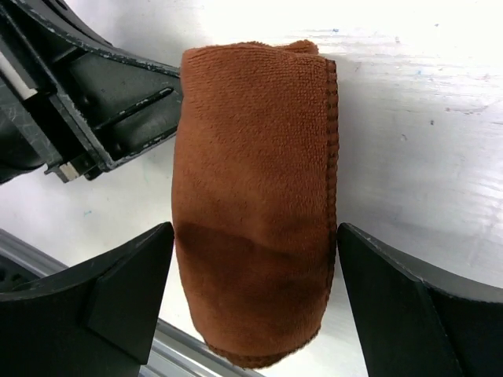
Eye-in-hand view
how much further forward from the jaw tips to the brown towel near [257, 145]
=> About 0.6 inches
